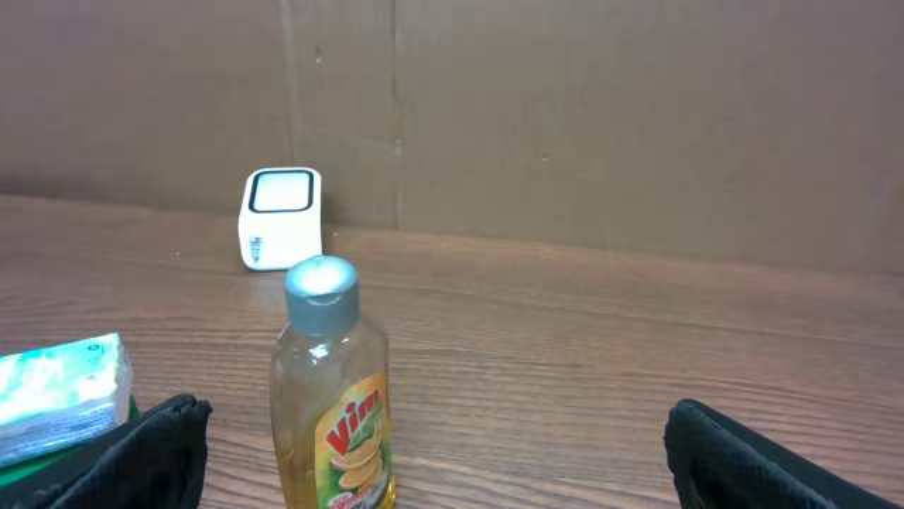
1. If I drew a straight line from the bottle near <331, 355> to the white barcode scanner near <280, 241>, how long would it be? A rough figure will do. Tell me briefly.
Close to 350 mm.
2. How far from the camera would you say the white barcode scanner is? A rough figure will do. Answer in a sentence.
The camera is 514 mm from the white barcode scanner.
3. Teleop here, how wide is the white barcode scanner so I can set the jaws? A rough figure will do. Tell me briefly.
Around 88 mm across.
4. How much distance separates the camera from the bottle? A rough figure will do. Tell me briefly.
197 mm.
